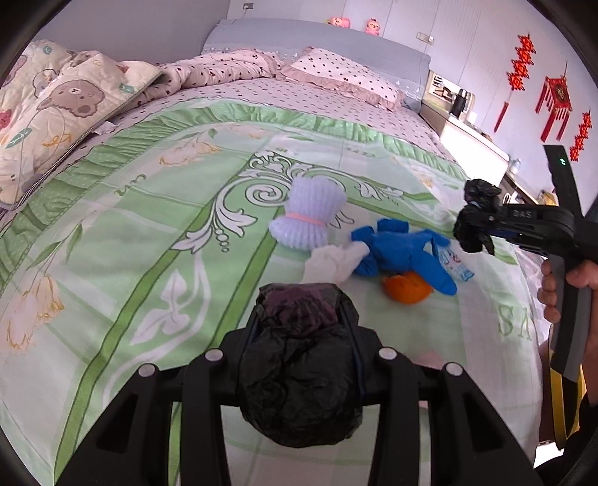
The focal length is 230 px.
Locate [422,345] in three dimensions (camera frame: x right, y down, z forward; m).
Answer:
(0.116, 0.085, 0.182)

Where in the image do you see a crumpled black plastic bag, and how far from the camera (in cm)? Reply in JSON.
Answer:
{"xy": [299, 370], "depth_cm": 7.3}

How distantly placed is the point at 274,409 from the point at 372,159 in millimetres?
482

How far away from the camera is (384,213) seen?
313 millimetres

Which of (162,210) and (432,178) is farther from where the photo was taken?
(432,178)

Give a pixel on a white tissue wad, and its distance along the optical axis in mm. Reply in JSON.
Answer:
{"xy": [328, 264], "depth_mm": 183}

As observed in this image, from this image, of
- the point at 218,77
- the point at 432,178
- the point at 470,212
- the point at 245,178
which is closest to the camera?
the point at 470,212

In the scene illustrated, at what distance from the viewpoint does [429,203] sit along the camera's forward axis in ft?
1.141

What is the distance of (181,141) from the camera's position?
0.371m

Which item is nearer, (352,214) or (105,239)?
(105,239)

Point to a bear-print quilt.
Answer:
[49,112]

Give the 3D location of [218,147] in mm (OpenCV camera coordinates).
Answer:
(-148, -196, 369)

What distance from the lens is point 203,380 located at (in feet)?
0.206

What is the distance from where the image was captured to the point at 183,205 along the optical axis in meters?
0.252

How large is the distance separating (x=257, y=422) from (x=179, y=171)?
345 millimetres

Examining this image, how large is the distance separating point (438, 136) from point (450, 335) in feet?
3.742

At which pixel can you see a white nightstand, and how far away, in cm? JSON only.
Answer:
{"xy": [471, 145], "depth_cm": 83.1}

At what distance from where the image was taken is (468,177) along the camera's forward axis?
54.1cm

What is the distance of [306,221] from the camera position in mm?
221

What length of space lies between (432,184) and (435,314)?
1.080ft

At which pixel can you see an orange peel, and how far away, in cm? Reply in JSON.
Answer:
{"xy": [406, 288], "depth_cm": 19.7}

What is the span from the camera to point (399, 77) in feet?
4.077

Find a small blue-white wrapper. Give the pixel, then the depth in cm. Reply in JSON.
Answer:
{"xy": [453, 264], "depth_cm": 25.3}
